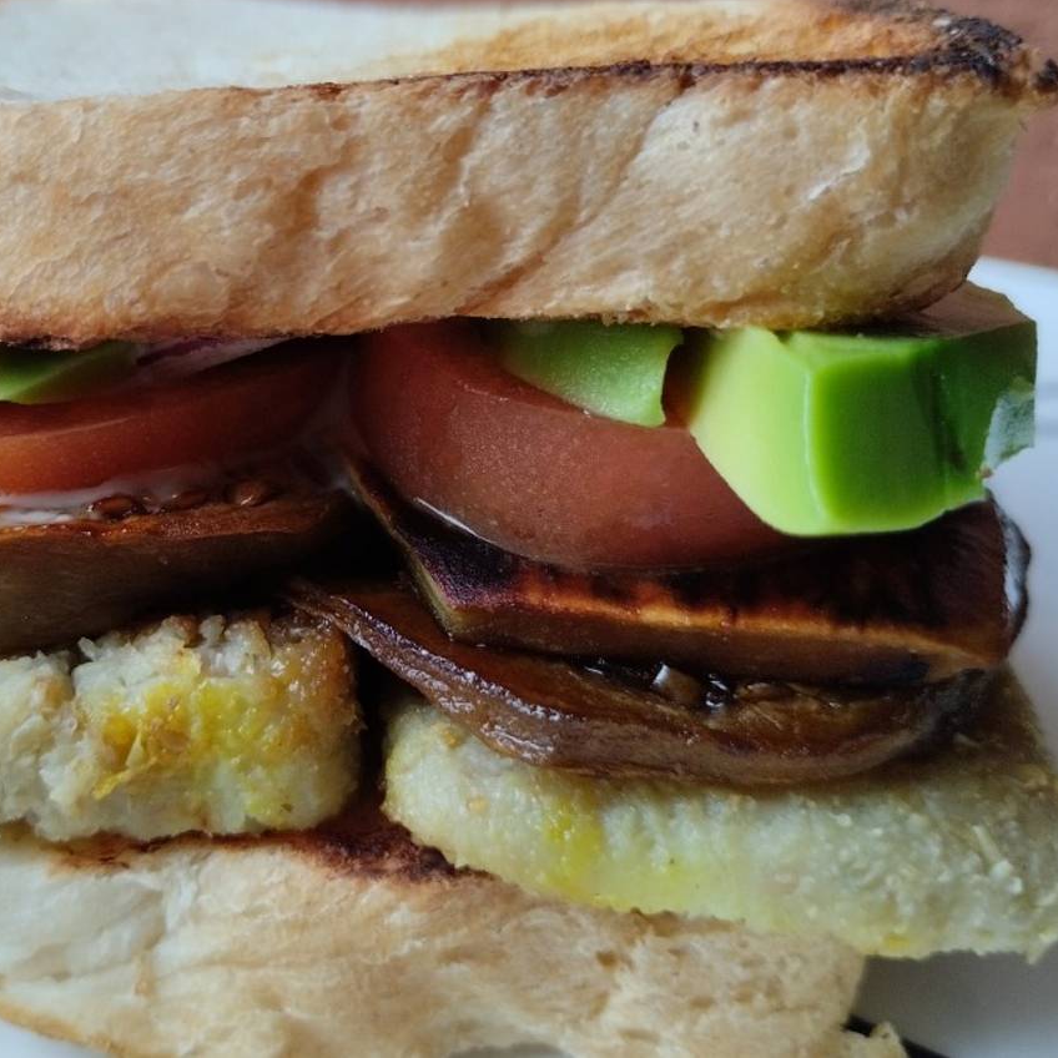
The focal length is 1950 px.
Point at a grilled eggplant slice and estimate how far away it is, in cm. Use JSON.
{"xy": [644, 704], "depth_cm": 16.1}
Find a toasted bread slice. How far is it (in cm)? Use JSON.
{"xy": [371, 156], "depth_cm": 15.7}
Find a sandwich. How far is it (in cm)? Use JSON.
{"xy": [381, 512], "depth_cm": 17.7}
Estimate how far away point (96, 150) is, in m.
0.162
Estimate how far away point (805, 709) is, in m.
0.160
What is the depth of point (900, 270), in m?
0.152
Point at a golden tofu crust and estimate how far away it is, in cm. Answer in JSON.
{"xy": [24, 740], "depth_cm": 17.2}
